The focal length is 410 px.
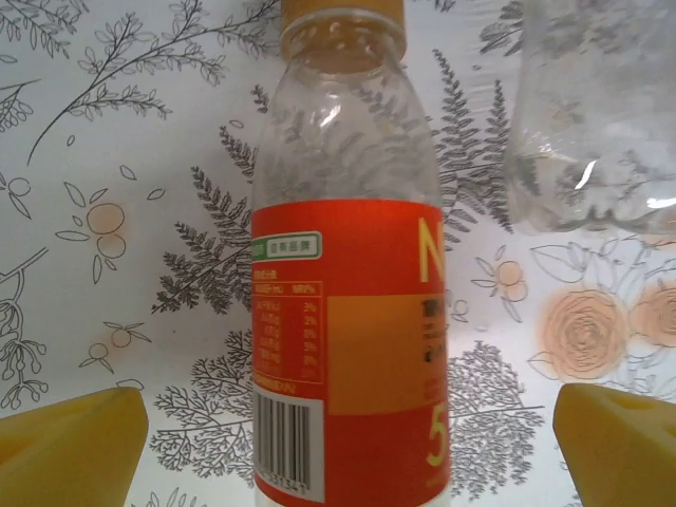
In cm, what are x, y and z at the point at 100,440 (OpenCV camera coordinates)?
(-4.6, 3.6, 7.8)

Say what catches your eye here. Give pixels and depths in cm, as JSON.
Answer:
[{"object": "orange-labelled bottle", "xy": [349, 317], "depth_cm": 9.8}]

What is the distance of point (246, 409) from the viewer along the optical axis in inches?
6.05

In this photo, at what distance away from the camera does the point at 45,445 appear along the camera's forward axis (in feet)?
0.22

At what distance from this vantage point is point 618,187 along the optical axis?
17.3 centimetres

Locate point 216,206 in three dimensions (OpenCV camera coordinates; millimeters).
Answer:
(-46, -18, 151)

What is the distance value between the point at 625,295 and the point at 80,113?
0.742 ft

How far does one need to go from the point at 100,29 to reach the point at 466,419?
201 millimetres

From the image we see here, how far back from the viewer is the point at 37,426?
2.85 inches

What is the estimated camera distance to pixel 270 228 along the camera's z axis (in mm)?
109

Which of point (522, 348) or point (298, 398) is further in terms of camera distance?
point (522, 348)

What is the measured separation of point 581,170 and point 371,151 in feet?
0.33

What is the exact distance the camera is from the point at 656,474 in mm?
65

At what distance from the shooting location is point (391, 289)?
0.10 meters

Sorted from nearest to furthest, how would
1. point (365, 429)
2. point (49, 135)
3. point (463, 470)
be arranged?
point (365, 429), point (49, 135), point (463, 470)

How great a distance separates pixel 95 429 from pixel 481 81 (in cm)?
16.8

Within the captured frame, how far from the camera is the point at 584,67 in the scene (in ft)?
0.56
